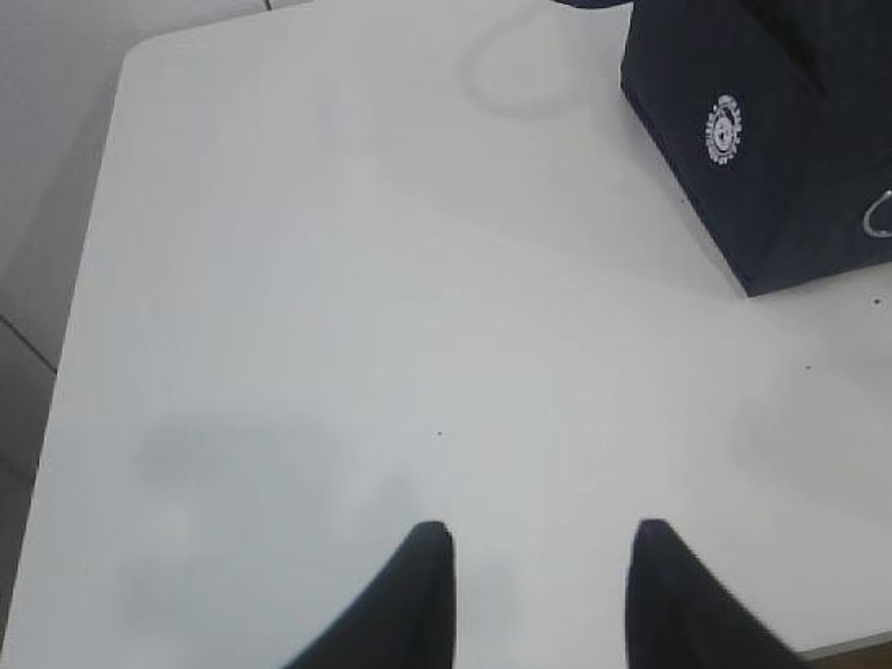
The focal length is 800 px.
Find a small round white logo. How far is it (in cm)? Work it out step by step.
Position in the image: (725, 118)
Edge pixels: (724, 95), (724, 164)
Apparent size = 164 - 95 = 69 px
Physical size ≈ 3.5 cm
Distance from the camera = focal length * physical size / apparent size = 800 * 3.5 / 69 = 40.6 cm
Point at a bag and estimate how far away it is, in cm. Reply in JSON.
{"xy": [812, 123], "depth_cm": 36.5}
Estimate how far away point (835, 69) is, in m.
0.35
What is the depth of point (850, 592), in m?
0.35
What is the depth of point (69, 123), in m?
0.70
